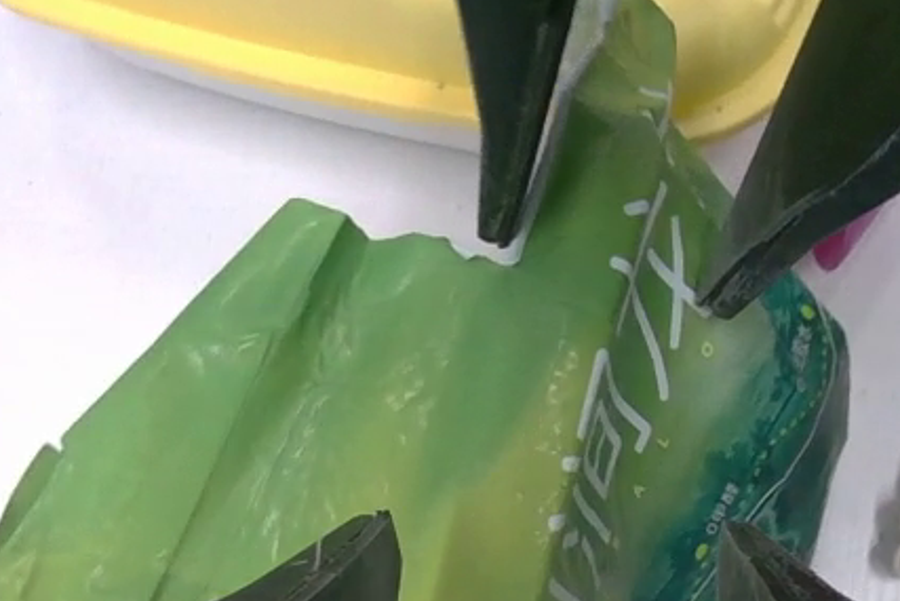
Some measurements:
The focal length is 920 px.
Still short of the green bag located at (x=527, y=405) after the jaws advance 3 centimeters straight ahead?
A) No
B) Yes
B) Yes
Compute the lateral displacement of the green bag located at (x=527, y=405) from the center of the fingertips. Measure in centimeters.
Left by 0.8 centimeters.
